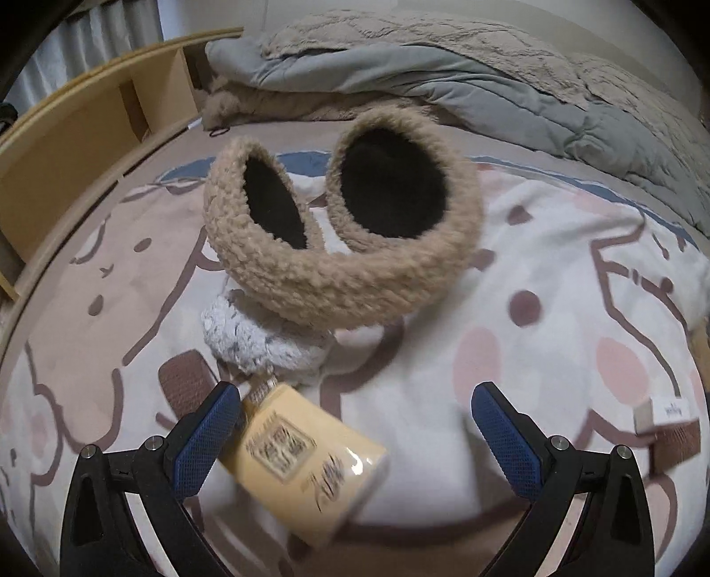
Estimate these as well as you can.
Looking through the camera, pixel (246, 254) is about 102 mm away.
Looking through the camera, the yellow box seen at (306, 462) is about 95 mm away.
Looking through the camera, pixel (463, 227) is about 107 mm away.
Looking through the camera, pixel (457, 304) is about 154 mm away.
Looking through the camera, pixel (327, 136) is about 380 mm away.
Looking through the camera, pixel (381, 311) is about 107 mm away.
